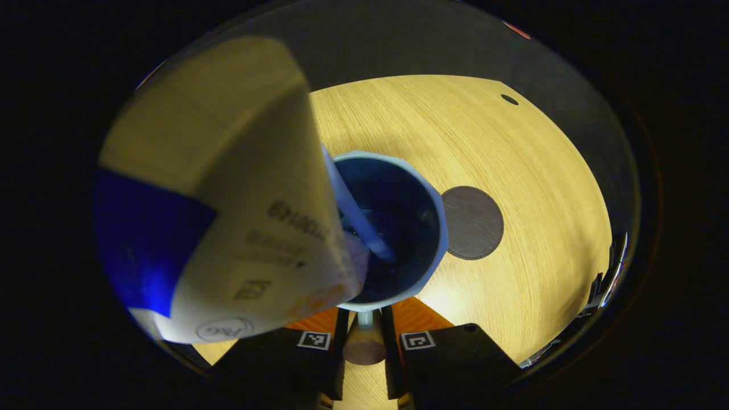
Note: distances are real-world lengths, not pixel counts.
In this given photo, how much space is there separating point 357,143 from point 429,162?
0.337ft

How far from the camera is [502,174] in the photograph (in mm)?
206

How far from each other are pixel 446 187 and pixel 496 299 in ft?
0.572

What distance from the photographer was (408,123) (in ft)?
0.799

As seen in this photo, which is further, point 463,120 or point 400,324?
point 463,120

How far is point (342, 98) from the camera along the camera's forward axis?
0.928 feet

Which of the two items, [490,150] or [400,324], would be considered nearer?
[400,324]

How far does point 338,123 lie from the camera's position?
0.260m

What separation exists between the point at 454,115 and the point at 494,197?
0.566ft

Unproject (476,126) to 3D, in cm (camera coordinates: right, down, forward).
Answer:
(19.3, -15.8, 23.7)

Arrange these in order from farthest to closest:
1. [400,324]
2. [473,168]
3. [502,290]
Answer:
1. [473,168]
2. [502,290]
3. [400,324]

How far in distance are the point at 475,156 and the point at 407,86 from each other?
220mm

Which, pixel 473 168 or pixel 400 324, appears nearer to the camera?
pixel 400 324

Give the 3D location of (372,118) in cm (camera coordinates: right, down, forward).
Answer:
(1.6, -16.2, 25.7)

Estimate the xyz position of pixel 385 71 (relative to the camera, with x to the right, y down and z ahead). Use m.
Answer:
(0.050, -0.341, 0.290)

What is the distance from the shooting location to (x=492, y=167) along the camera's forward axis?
211mm

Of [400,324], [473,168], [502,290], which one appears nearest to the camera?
[400,324]

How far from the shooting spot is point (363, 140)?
0.795 feet

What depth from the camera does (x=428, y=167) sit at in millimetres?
216

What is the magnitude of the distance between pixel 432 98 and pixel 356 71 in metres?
0.170

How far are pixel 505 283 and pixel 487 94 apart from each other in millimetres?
442

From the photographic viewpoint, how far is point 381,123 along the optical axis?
0.249 meters

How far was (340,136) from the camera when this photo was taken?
24.9 centimetres
